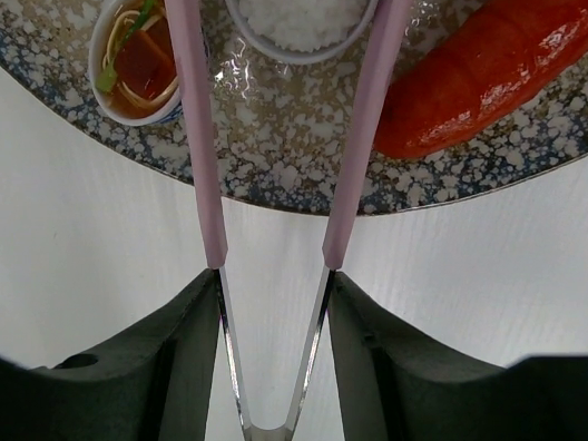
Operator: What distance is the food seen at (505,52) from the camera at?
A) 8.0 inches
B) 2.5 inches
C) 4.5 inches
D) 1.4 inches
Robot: C
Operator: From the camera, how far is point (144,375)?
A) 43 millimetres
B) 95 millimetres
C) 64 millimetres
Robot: C
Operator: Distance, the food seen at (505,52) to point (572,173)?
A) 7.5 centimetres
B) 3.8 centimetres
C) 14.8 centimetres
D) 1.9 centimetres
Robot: A
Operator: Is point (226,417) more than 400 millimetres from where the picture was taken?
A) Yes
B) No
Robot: B
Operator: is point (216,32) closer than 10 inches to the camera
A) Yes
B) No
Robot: A
